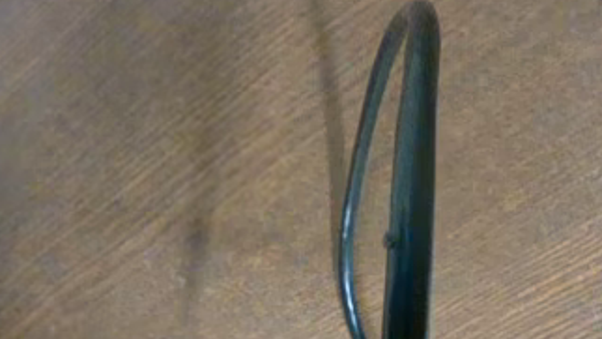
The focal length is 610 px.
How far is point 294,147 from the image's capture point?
0.26m

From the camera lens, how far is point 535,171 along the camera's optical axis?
0.22m

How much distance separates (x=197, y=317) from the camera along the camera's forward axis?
0.29 m

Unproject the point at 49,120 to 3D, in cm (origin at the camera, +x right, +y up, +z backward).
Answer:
(-11.7, 2.3, -31.4)

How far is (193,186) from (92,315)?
89 mm

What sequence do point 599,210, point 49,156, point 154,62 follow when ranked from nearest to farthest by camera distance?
point 599,210
point 154,62
point 49,156

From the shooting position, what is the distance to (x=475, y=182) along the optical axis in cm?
22.8

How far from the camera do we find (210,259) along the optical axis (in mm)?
283

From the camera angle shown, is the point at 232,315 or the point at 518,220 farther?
the point at 232,315

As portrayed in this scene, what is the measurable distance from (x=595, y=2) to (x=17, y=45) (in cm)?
26.3

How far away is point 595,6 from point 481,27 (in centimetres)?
4.2

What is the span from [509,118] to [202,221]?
142 mm

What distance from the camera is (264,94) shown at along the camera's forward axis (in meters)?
0.26

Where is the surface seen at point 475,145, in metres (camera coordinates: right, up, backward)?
(0.067, 0.009, -0.227)

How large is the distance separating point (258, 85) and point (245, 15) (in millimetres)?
29

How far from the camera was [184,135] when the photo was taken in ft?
0.93

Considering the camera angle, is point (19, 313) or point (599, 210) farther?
point (19, 313)

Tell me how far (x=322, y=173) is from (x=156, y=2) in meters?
0.11

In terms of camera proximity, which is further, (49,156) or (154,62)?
(49,156)

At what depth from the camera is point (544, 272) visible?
21.9cm

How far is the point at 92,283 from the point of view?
312mm

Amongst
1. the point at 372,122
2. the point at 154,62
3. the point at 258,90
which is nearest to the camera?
the point at 372,122

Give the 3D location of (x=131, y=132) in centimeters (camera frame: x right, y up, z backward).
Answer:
(-7.5, 1.7, -29.4)
